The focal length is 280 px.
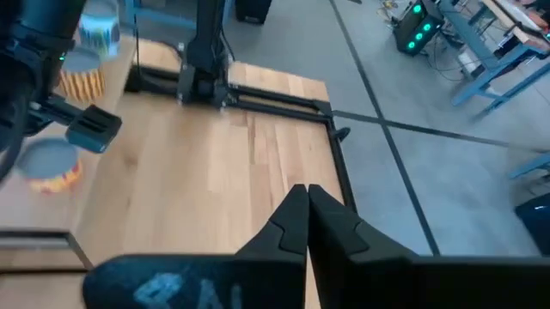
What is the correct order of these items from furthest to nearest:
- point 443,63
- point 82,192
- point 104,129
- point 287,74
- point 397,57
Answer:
1. point 443,63
2. point 397,57
3. point 287,74
4. point 82,192
5. point 104,129

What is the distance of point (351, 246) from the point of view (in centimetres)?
6.1

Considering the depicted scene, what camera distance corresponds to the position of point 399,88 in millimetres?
2881

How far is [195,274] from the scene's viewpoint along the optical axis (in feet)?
0.111

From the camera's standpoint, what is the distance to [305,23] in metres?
2.954

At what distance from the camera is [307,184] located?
69.2 cm

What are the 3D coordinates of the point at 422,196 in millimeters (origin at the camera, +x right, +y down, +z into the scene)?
(1130, 326, 2107)

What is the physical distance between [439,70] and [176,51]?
3659 millimetres

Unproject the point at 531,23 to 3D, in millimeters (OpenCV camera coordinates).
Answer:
(2454, -1236, 2633)

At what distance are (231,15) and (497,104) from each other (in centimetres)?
320.5

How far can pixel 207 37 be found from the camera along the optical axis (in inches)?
22.40

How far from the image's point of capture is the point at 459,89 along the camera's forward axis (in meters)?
3.360

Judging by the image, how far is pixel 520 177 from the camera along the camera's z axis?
2764mm

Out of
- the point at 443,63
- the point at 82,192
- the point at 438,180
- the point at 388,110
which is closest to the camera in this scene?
the point at 82,192

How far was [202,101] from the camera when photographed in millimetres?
706

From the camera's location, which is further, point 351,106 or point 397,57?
point 397,57

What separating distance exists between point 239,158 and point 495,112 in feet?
12.909

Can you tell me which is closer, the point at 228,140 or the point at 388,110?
the point at 228,140

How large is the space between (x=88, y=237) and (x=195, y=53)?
0.411 meters

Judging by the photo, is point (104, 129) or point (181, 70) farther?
point (181, 70)

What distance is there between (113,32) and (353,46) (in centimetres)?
297.1

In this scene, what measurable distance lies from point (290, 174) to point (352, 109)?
186.8 centimetres

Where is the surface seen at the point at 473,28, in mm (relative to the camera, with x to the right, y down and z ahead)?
(2472, -1541, 3401)
